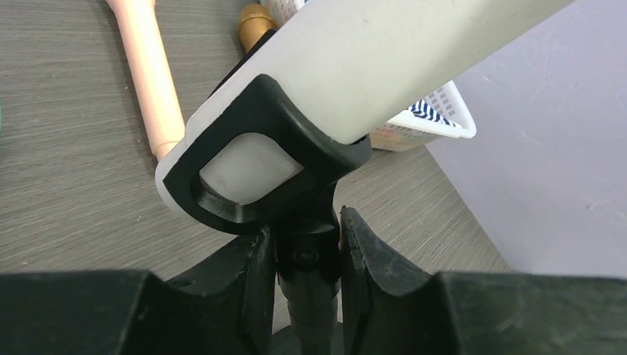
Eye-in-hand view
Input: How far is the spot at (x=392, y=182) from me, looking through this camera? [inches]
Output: About 19.0 in
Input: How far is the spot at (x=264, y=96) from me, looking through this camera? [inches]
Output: About 2.9 in
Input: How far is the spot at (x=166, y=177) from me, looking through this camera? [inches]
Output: About 3.6 in
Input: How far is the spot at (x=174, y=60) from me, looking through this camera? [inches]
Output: About 14.4 in
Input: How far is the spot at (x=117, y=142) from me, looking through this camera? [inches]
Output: About 11.3 in
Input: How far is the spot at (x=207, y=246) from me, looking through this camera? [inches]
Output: About 11.3 in
